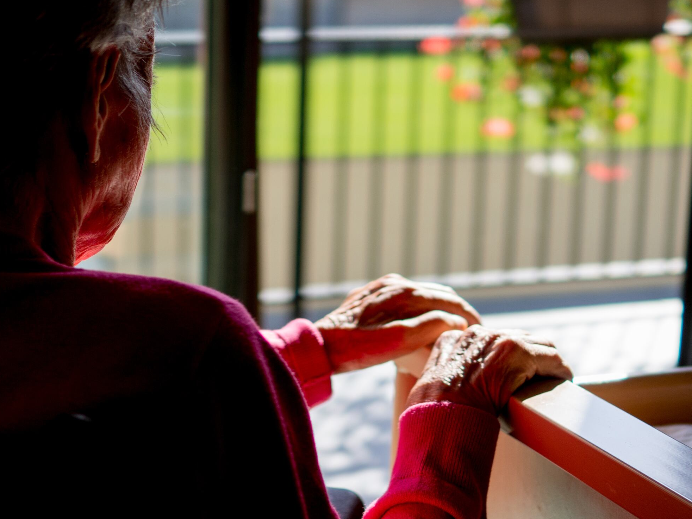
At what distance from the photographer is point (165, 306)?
790mm

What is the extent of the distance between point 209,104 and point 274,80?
8.52 ft

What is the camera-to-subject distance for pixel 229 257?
196 centimetres

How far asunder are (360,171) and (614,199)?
932mm

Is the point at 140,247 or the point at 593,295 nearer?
the point at 140,247

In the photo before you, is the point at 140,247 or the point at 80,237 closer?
the point at 80,237

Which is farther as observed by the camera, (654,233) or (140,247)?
(654,233)

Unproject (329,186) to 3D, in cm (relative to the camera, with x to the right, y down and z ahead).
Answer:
(-6, -24, 436)

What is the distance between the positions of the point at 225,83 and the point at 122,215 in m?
0.87

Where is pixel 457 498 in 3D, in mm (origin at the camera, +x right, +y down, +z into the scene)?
(86, 189, 1041)

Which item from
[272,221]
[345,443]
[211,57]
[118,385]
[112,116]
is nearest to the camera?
[118,385]

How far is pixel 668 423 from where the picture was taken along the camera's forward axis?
1.45 metres

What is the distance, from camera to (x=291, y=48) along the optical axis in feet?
12.2

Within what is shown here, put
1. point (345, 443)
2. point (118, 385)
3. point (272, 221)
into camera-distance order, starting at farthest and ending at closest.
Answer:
point (272, 221) > point (345, 443) > point (118, 385)

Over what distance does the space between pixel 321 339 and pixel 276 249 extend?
2.85 metres

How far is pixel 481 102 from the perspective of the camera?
4.48 meters

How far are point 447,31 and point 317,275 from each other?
91 centimetres

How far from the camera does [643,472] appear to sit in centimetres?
102

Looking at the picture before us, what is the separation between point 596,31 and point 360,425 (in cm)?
148

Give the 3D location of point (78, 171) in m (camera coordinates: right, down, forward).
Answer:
(-0.19, -0.06, 0.92)

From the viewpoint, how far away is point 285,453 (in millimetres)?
802

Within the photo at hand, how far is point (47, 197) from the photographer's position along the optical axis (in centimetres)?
91

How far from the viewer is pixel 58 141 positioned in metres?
0.90
